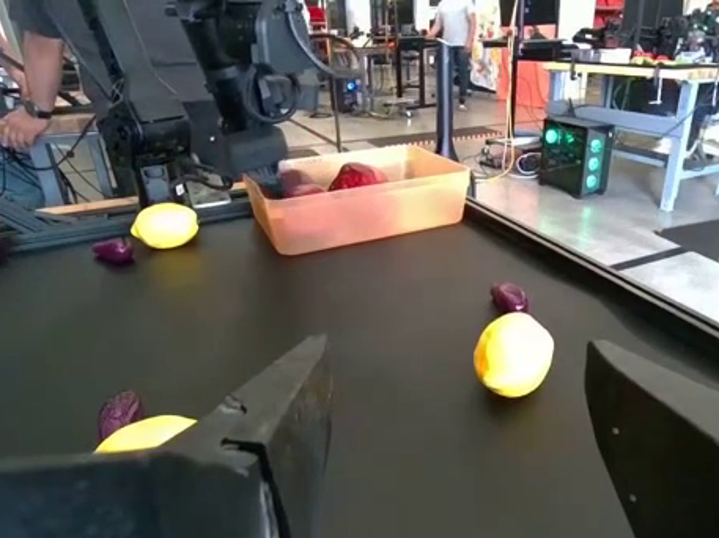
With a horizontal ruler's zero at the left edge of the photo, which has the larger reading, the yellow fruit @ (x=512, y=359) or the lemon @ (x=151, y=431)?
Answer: the yellow fruit
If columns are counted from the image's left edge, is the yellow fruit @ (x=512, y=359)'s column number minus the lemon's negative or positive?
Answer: positive
